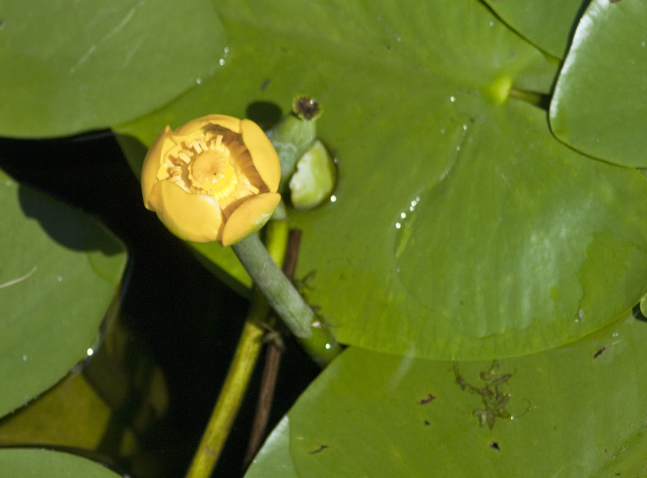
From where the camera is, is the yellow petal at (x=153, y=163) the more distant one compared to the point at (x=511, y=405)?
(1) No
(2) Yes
1
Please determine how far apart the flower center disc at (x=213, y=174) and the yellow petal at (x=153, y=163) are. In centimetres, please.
1.8 centimeters
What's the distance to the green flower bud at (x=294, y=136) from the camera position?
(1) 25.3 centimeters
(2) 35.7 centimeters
1
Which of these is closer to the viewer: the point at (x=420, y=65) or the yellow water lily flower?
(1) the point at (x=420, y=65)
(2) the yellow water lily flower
2
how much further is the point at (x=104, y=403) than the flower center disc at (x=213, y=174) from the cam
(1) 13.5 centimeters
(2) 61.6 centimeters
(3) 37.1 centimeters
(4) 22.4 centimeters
1
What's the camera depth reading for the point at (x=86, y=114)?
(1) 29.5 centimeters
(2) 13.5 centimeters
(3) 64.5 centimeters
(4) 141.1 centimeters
1
